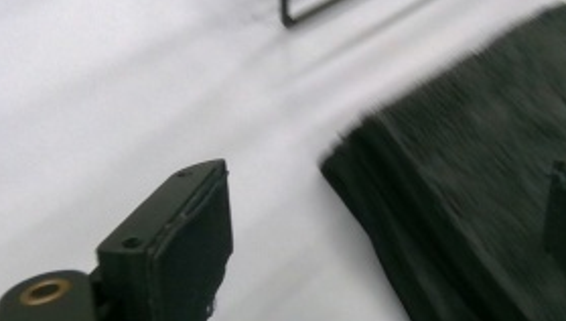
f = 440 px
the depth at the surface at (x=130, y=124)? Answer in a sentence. Seen from the camera, the surface at (x=130, y=124) lies at a depth of 0.190 metres.
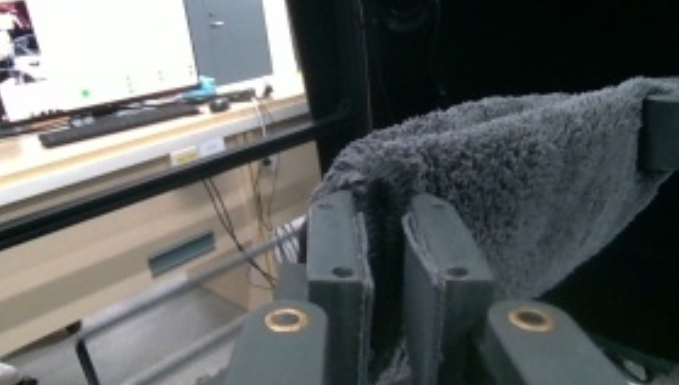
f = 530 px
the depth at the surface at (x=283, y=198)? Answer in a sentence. Seen from the camera, the surface at (x=283, y=198) lies at a depth of 1.731 metres.
